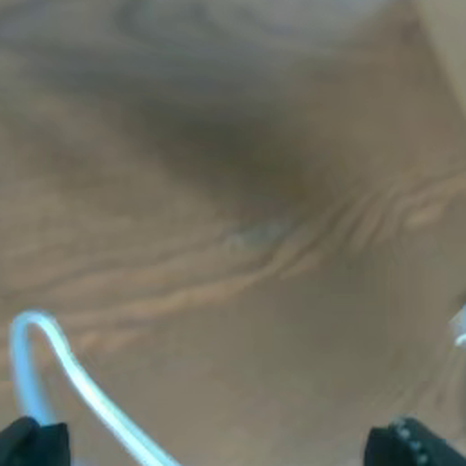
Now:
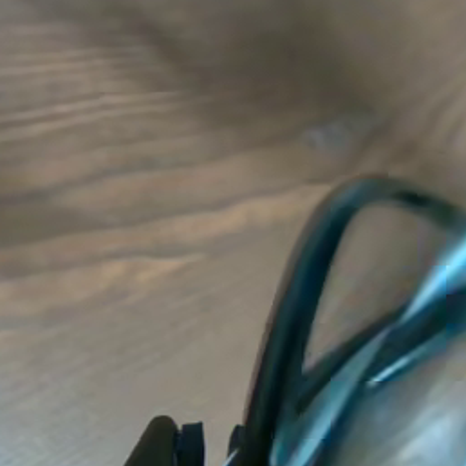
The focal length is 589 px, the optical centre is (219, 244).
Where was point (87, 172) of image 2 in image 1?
[71, 272]
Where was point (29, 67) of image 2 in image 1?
[31, 206]
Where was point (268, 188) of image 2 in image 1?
[201, 279]
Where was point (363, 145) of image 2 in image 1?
[275, 245]
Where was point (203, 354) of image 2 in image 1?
[157, 398]
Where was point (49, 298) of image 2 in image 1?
[47, 357]
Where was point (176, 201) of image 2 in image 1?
[133, 290]
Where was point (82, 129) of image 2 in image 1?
[66, 244]
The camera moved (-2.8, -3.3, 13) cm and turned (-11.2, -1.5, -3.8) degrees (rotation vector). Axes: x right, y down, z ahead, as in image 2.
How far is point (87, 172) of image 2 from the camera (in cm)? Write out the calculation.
Match in image 1: (71, 272)
Lens distortion: small
Without the rotation = (71, 272) rotated by (11.2, 1.5, 3.8) degrees = (88, 147)
Shift in y = 147 - 172 = -25 px
Pixels from centre = 147 - 244 = -97 px
Depth = (focal length * move down - pixels from centre * move ahead) / shift = (589 * (-3.3) - (-97) * 13) / (-25) = (-1943.7 - (-1261)) / (-25) = -682.7 / (-25) = 27.3 cm
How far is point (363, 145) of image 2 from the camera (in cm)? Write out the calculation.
Match in image 1: (275, 245)
Lens distortion: small
Without the rotation = (275, 245) rotated by (11.2, 1.5, 3.8) degrees = (296, 133)
Shift in x = 296 - 363 = -67 px
Pixels from centre = 296 - 219 = 77 px
Depth = (focal length * move right - pixels from centre * move ahead) / shift = (589 * (-2.8) - 77 * 13) / (-67) = (-1649.2 - 1001) / (-67) = -2650.2 / (-67) = 39.6 cm
